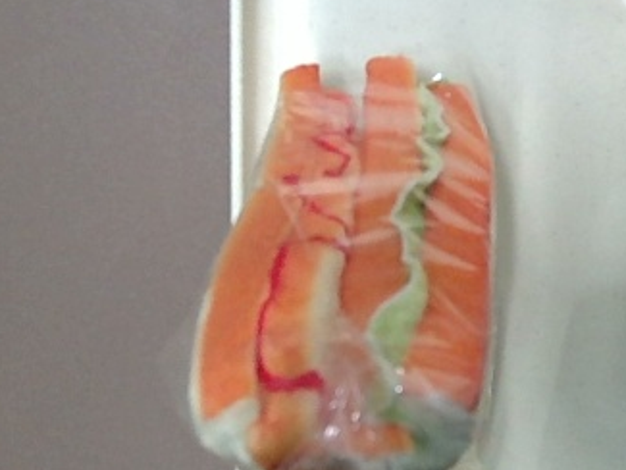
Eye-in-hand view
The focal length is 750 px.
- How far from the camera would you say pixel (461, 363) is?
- Around 4.7 in.
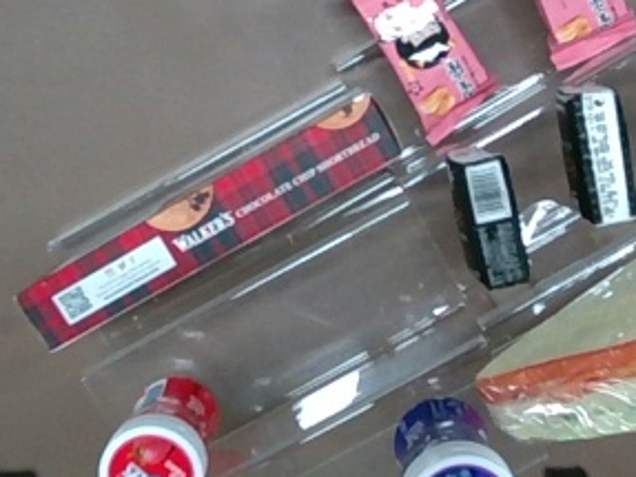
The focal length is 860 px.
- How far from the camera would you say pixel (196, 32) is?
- Around 23.1 in.
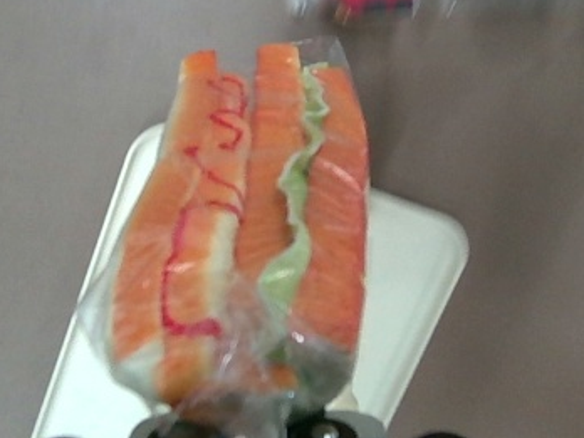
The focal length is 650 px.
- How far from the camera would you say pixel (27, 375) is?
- Around 20.4 in.
